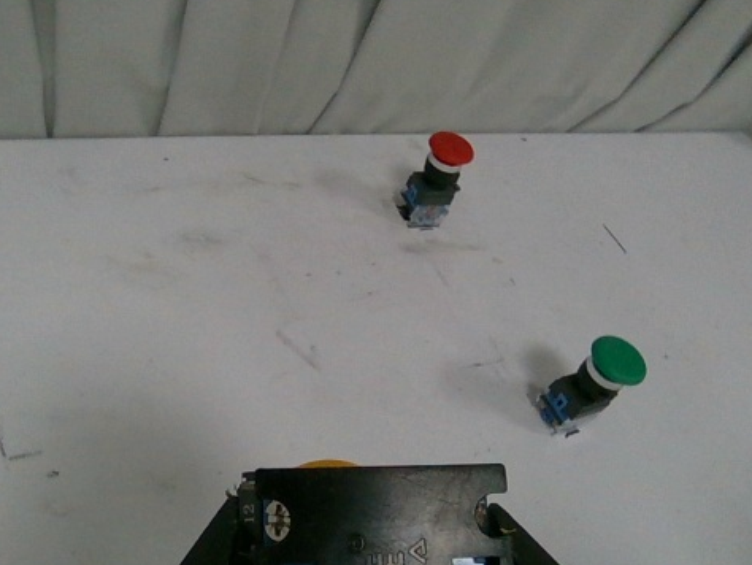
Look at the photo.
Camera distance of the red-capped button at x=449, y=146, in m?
0.498 metres

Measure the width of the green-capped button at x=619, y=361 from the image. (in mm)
37 millimetres

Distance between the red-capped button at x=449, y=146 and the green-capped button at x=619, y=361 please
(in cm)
21.1 centimetres

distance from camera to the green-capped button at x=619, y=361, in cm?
41.1 centimetres

